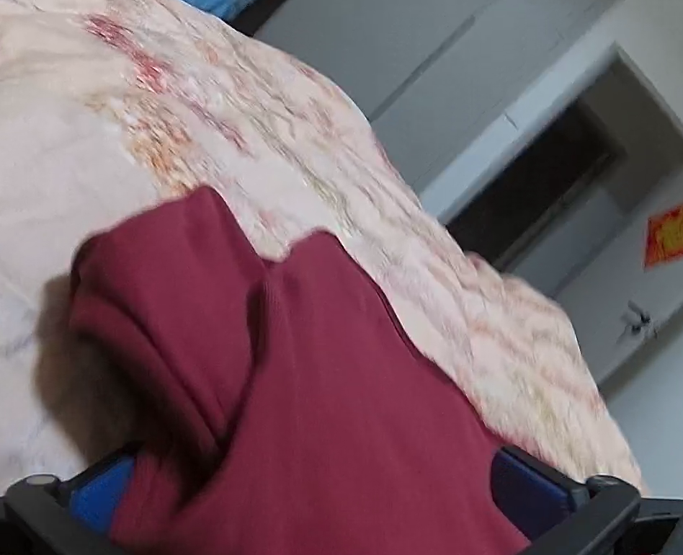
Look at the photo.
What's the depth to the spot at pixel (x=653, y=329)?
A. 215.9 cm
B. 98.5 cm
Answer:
A.
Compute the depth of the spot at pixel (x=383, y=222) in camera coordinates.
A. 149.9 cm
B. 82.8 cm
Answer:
B.
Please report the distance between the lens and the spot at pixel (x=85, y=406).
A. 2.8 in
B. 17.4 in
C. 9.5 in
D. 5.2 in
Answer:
D.
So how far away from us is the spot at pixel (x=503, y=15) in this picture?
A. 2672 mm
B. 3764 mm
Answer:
A.
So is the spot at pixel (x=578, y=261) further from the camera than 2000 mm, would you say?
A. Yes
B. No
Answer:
A.
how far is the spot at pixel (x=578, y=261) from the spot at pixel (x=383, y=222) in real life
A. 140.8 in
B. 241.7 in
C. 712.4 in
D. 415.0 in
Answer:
A.
